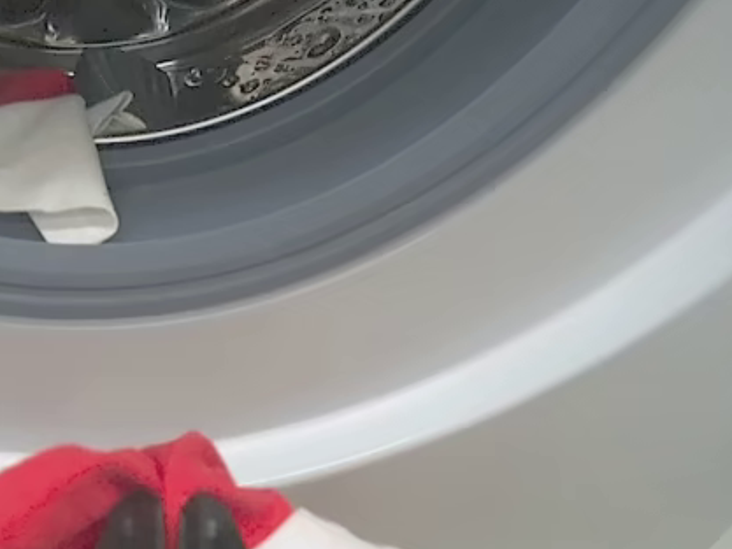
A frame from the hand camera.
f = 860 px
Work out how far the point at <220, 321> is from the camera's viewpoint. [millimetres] The camera is 254 mm from the point at <220, 321>.
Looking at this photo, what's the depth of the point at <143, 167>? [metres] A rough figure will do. About 0.23 m from the camera.
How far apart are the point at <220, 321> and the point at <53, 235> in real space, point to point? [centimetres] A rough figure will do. ~6 cm
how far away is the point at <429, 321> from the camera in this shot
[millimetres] Somewhere near 271 mm.
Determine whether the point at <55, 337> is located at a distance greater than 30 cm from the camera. no
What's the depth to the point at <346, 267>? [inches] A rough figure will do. Close to 10 in.
